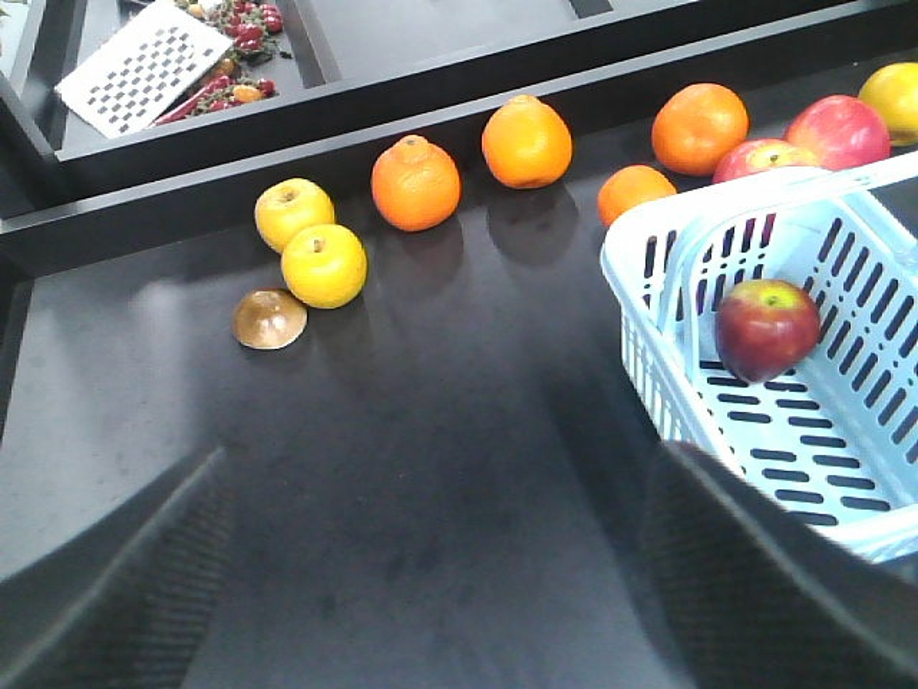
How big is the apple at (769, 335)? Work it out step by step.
Physical span ≈ 7.2 cm
Edge pixels: (737, 286), (790, 366)
Span in pixels = √((790 − 737)² + (366 − 286)²) = 96 px
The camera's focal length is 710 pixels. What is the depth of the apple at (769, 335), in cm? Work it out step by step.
Distance from the camera = focal length × physical span ÷ span in pixels = 710 × 7.2 ÷ 96 = 53.2 cm
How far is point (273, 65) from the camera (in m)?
1.017
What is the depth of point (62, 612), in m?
0.072
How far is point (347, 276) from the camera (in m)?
0.667
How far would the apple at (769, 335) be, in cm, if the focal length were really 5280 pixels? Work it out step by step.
Distance from the camera = focal length × physical span ÷ span in pixels = 5280 × 7.2 ÷ 96 = 396.0 cm
